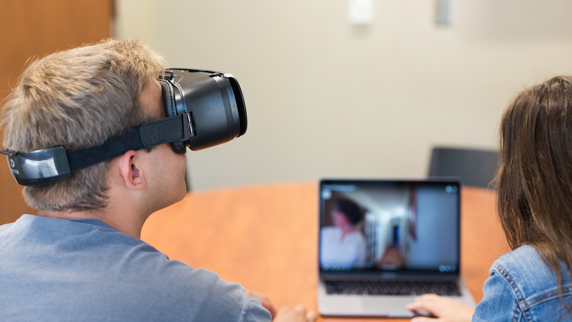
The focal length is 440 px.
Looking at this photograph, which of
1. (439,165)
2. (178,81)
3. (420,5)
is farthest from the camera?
(420,5)

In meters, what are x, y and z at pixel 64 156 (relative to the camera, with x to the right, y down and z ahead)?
(-0.35, -0.01, 0.69)

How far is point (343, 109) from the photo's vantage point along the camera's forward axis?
126 inches

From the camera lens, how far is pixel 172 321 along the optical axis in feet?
2.07

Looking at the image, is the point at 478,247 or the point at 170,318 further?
the point at 478,247

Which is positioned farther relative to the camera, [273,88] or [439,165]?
[273,88]

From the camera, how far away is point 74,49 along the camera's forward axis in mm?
758

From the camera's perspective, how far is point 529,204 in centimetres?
74

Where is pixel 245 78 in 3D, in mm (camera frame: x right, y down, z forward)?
(-295, -595, 3141)

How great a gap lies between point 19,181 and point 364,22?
8.98ft

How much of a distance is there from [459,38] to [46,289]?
3.09 m

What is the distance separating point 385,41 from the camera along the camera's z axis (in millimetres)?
3100

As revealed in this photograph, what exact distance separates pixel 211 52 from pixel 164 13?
1.34 feet

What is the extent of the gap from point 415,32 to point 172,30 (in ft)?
5.59

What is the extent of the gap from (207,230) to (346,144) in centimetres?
191

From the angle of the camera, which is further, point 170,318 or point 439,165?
point 439,165

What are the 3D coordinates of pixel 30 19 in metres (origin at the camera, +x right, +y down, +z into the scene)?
(-1.35, -0.75, 2.30)

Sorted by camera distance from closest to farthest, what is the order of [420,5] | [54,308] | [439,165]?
[54,308] < [439,165] < [420,5]

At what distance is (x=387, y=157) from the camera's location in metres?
3.29

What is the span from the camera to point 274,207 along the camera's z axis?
70.0 inches

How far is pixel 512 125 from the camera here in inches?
30.7

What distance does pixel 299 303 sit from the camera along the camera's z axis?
3.71ft

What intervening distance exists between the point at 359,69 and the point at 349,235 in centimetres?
213
